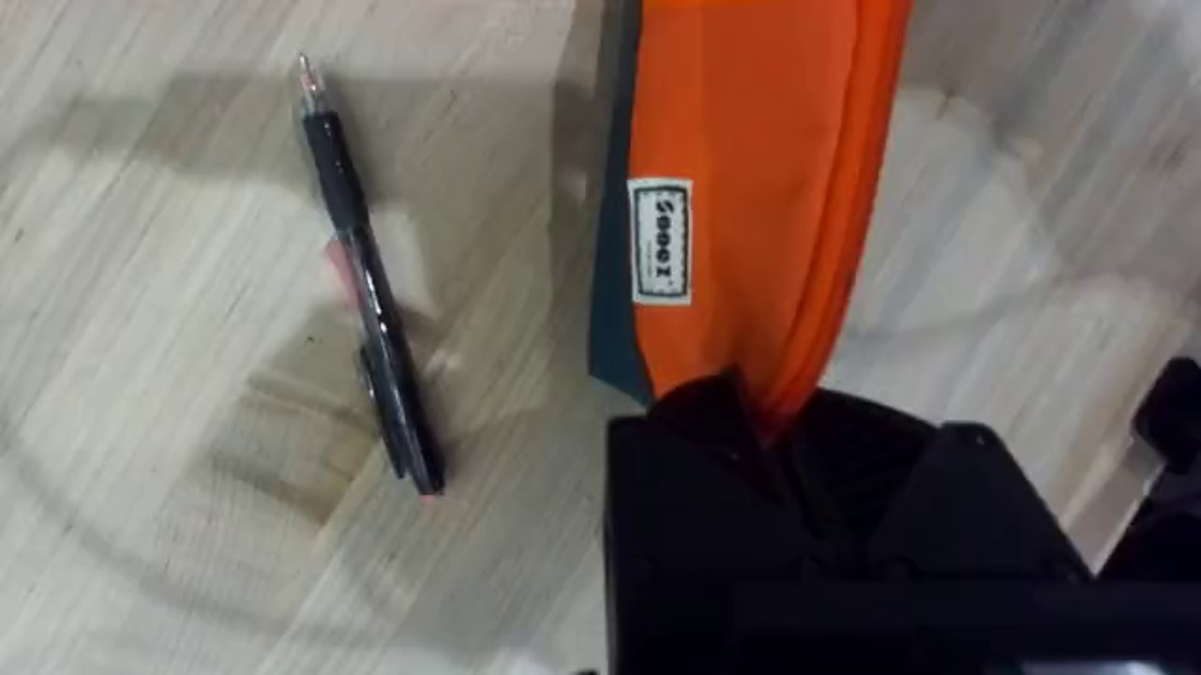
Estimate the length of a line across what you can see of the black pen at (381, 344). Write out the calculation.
Real size: about 14.0 cm
Edge pixels: (300, 78), (427, 495)
Apparent size = sqrt((427 - 300)^2 + (495 - 78)^2) = 436 px
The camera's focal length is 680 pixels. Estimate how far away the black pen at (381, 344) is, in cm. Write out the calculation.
Depth = focal length * real size / apparent size = 680 * 14.0 / 436 = 21.8 cm
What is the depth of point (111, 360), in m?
0.208
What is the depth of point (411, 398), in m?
0.230
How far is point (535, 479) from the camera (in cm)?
25.7
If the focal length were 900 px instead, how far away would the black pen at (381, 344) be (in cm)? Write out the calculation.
Depth = focal length * real size / apparent size = 900 * 14.0 / 436 = 28.9 cm
